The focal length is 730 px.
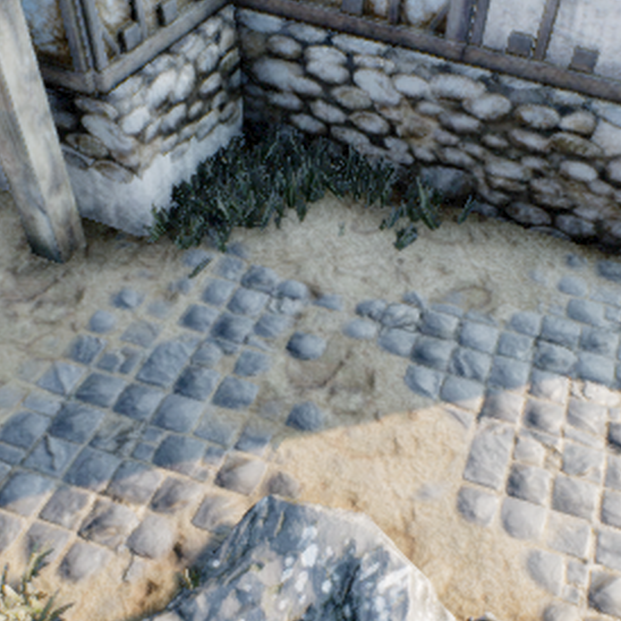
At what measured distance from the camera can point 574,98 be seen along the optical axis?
483 cm

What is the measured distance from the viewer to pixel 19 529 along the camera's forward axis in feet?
11.9

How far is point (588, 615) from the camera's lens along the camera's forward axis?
3316mm

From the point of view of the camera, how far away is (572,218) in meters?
5.25

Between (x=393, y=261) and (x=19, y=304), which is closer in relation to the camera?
(x=19, y=304)

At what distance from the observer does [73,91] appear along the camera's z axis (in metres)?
4.69

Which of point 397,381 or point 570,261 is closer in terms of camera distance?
point 397,381

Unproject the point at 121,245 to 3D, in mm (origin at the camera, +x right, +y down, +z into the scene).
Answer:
(-1310, -422, 5226)

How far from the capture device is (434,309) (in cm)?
483

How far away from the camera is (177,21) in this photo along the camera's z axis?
514cm

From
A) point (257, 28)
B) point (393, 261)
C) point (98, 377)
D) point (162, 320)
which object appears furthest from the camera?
point (257, 28)

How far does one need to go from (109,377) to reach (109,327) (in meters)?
0.42

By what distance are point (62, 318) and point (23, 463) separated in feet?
3.61

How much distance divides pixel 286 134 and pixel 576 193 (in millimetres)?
2279

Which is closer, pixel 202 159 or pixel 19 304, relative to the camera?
pixel 19 304

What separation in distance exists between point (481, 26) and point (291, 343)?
95.2 inches

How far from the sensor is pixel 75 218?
5041 mm

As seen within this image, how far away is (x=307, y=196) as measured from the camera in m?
5.60

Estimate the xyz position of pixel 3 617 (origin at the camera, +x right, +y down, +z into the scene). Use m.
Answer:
(-1.37, 1.38, 3.18)

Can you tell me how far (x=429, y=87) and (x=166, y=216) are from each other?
204 cm

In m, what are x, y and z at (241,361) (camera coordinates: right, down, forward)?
(-0.42, 0.33, 4.47)

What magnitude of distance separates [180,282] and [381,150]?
1864mm

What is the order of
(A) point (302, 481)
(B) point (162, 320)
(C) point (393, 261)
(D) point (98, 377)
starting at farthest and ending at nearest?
(C) point (393, 261), (B) point (162, 320), (D) point (98, 377), (A) point (302, 481)
